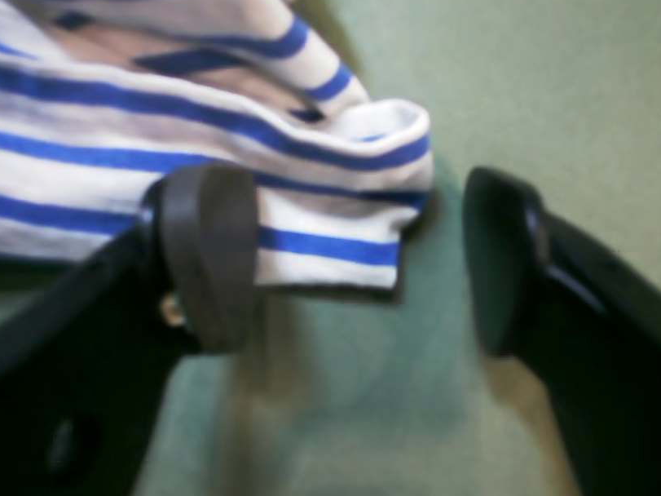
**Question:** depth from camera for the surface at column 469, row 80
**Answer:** 11.2 centimeters.

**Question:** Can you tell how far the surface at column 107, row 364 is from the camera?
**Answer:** 7.3 centimeters.

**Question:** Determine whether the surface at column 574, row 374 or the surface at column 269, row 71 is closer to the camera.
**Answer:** The surface at column 574, row 374.

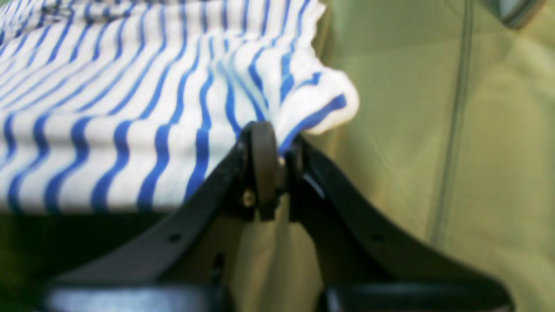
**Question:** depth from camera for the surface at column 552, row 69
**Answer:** 23.2 centimeters.

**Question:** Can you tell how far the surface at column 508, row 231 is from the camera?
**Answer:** 20.3 centimeters.

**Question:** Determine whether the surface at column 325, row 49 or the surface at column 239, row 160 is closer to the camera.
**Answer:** The surface at column 239, row 160.

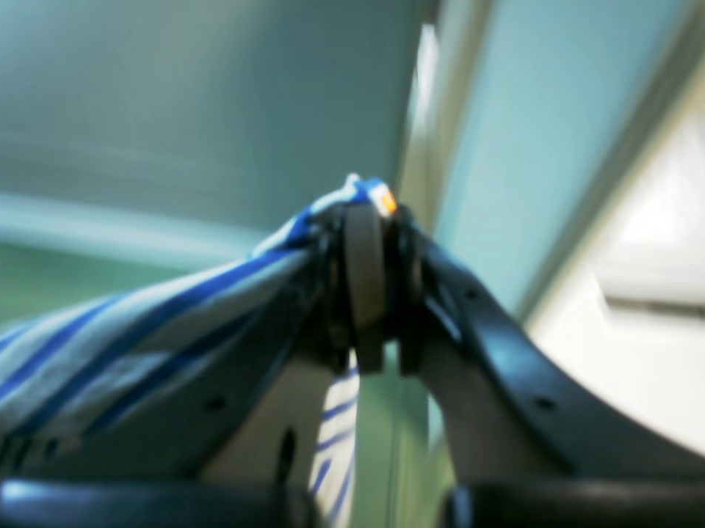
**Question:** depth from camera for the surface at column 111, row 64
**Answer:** 41.9 centimeters.

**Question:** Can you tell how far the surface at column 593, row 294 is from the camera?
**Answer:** 60.9 centimeters.

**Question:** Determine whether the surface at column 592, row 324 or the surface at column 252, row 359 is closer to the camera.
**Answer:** The surface at column 252, row 359.

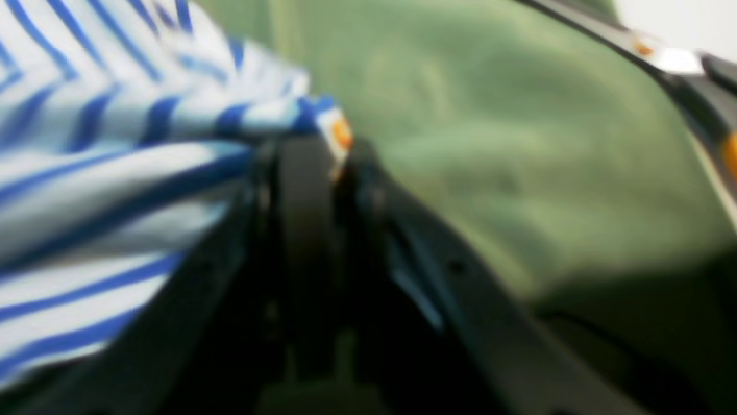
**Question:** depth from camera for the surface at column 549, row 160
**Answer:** 25.1 centimeters.

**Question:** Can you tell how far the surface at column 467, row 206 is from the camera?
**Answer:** 24.2 centimeters.

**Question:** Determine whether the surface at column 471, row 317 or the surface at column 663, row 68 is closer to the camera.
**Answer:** The surface at column 471, row 317.

